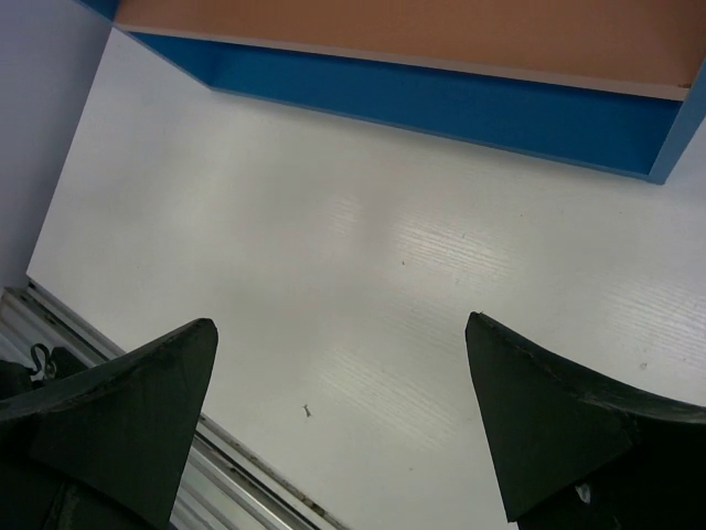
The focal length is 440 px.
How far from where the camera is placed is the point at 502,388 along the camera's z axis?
0.113 metres

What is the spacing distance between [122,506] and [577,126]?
14.53 inches

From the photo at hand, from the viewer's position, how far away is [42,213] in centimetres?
71.4

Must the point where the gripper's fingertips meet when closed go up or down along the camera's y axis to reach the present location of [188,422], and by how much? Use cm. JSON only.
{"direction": "down", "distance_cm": 2.5}

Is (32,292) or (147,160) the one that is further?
(32,292)

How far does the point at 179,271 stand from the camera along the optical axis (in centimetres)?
53.1

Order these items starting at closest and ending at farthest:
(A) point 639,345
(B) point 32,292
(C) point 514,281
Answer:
(A) point 639,345 → (C) point 514,281 → (B) point 32,292

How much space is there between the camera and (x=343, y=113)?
44.1cm

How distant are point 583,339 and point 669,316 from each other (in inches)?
2.27

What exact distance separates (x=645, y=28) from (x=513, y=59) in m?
0.061

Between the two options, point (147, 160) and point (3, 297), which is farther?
point (3, 297)

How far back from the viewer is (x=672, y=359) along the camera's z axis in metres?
0.298

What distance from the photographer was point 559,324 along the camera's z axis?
33.4 centimetres

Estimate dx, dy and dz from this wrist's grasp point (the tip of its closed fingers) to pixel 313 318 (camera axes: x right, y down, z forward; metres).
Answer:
(-0.036, 0.031, 0.286)

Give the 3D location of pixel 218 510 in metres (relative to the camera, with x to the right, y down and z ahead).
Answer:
(-0.144, 0.255, 0.454)

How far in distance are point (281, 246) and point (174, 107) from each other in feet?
0.896

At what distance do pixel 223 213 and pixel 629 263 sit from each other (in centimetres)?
40.9

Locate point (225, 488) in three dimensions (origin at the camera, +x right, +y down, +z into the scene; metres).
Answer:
(-0.136, 0.232, 0.455)

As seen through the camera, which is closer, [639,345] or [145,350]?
[145,350]

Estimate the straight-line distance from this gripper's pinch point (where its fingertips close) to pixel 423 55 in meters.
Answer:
0.191

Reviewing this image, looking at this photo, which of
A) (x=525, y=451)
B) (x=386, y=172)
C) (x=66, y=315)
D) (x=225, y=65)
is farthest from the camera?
(x=66, y=315)

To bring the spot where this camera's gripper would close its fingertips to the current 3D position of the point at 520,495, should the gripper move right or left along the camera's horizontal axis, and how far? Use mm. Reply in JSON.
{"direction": "right", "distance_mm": 44}

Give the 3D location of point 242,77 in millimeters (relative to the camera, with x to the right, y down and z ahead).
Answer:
(-133, -223, 509)

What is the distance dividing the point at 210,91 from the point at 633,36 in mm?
479

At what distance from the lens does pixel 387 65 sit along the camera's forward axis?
1.392 ft

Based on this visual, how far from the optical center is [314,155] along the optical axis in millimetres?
460

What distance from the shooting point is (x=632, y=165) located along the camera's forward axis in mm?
315
